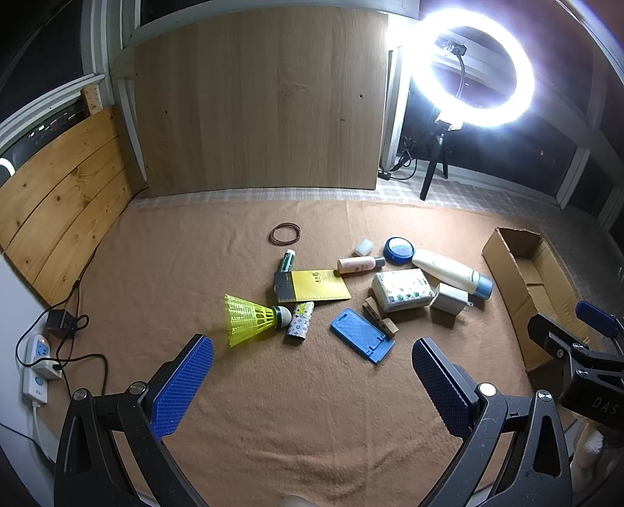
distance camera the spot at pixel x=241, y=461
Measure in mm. 191mm
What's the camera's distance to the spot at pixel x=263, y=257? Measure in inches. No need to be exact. 15in
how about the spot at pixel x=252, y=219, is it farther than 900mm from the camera no
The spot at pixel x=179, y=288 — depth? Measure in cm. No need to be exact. 34cm
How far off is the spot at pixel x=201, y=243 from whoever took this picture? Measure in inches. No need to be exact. 16in
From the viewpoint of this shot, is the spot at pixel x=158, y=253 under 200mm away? no
